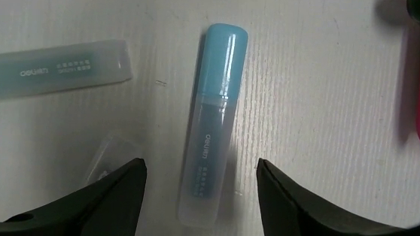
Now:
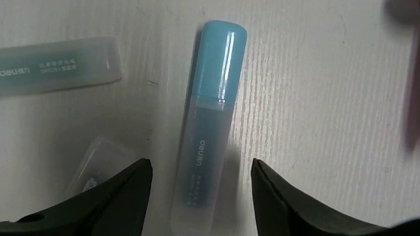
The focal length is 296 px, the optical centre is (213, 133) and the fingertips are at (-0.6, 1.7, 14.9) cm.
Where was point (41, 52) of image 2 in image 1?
[58, 54]
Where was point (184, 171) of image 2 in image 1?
[190, 164]
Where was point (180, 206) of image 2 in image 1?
[187, 196]
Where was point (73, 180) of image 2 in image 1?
[87, 173]
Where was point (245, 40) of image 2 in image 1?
[246, 41]
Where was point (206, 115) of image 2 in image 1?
[211, 111]
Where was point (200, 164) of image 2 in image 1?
[206, 157]
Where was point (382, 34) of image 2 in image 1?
[374, 35]
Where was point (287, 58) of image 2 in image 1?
[286, 58]
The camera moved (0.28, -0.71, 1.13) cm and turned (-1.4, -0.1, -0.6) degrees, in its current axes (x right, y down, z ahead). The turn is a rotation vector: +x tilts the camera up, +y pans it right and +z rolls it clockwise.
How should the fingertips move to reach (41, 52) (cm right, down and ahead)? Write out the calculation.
In image 1: (58, 54)
Lens distortion: small, but the parallax is too slight for a reliable depth
Depth ≈ 14.7 cm
Right of the camera ≈ -8.7 cm
Down from the camera ≈ -4.1 cm
From the fingertips = (right, down, depth) - fingertips = (-8.7, -4.1, 14.7) - (-0.6, 1.7, 14.9) = (-8.1, -5.8, -0.2) cm
Would the fingertips close on that exact spot? no
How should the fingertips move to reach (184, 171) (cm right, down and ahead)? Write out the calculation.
In image 1: (190, 164)
Lens distortion: small
Without the rotation = (190, 164) rotated by (1.4, 0.1, 0.6) degrees = (190, 156)
Shift in y = 156 - 171 = -15 px
Pixels from centre = 156 - 133 = 23 px
Depth = (focal length · move down - pixels from centre · move ahead) / shift = (296 · (-0.71) - 23 · 1.13) / (-15) = (-210.16 - 25.99) / (-15) = -236.15 / (-15) = 15.7 cm
Right of the camera = (x - centre x) · depth / focal length = (184 - 213) · 15.7 / 296 = -1.5 cm
Down from the camera = (y - centre y) · depth / focal length = (171 - 133) · 15.7 / 296 = 2.0 cm
From the fingertips = (right, down, depth) - fingertips = (-1.5, 2.0, 15.7) - (-0.6, 1.7, 14.9) = (-0.9, 0.3, 0.8) cm
Would the fingertips close on that exact spot? yes
